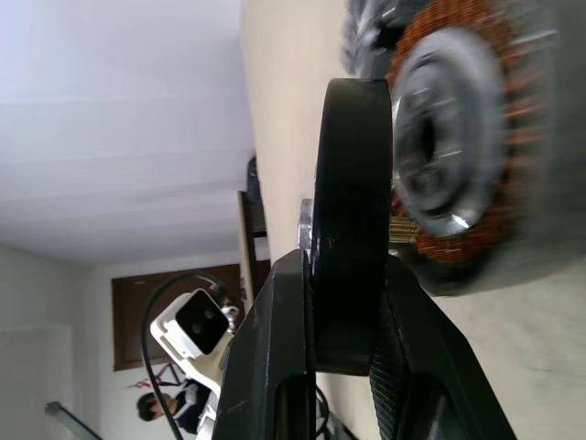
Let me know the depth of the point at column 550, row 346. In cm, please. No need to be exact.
12

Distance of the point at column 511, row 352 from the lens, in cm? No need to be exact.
13

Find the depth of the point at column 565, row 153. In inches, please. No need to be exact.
3

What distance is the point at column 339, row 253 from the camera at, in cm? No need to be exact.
7

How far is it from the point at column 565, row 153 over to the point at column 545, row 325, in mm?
67

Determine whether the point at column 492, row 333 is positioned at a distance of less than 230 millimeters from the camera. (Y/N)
Y

